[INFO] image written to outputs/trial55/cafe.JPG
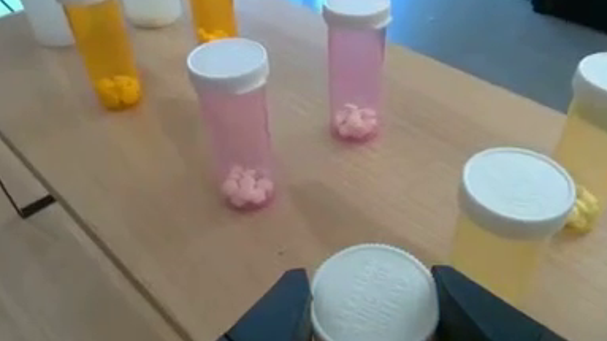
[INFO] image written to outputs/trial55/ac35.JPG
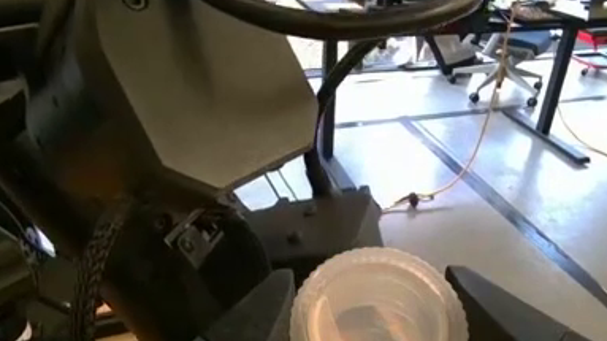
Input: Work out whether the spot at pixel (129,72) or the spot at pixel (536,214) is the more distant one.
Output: The spot at pixel (536,214) lies farther out.
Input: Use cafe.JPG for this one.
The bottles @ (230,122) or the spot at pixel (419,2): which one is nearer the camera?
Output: The bottles @ (230,122) is closer.
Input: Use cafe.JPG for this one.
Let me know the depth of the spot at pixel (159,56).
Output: Estimated at 11.8 inches.
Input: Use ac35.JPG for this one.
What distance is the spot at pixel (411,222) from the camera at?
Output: I'd say 88.3 inches.
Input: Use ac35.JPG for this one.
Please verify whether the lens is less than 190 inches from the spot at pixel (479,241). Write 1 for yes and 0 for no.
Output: 1
